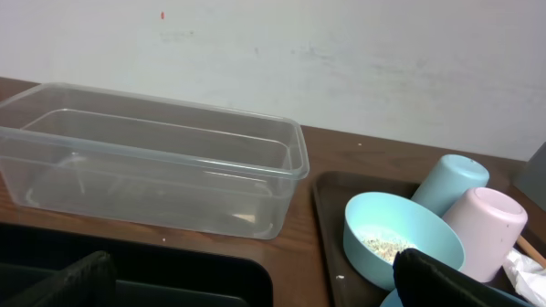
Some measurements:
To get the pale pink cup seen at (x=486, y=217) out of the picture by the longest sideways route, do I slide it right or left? left
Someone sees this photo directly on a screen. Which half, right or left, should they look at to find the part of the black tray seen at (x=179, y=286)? left
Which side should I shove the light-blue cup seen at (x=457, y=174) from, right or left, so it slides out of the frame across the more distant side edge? right
